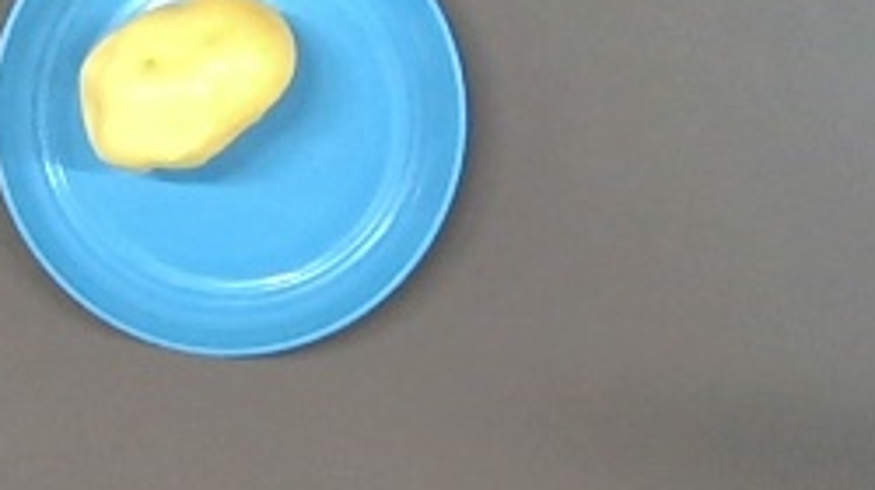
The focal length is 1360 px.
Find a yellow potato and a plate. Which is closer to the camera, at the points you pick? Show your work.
Yellow potato: at (183, 75), depth ≈ 53.3 cm
Plate: at (253, 253), depth ≈ 59.2 cm
Compare the depths: 53.3 < 59.2
Closer to the camera: yellow potato
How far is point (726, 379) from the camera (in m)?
0.605
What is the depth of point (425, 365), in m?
0.607
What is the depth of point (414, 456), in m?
0.616
